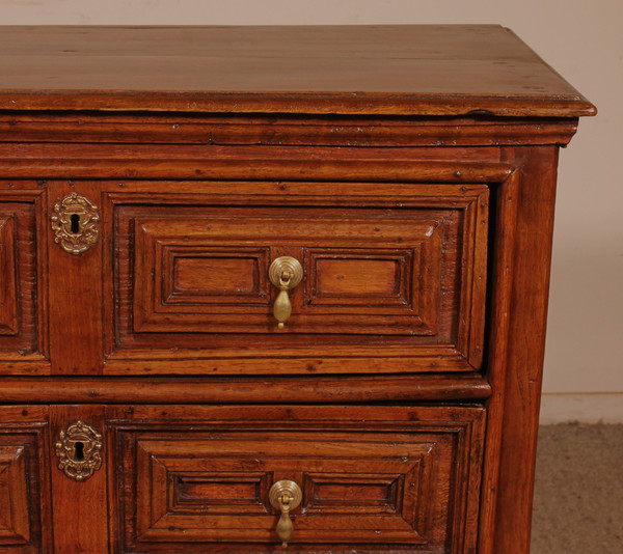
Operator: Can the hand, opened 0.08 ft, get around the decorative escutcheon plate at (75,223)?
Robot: no
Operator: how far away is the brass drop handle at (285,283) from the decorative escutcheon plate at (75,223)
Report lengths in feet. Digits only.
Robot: 0.8
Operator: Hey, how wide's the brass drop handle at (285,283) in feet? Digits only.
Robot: 0.1
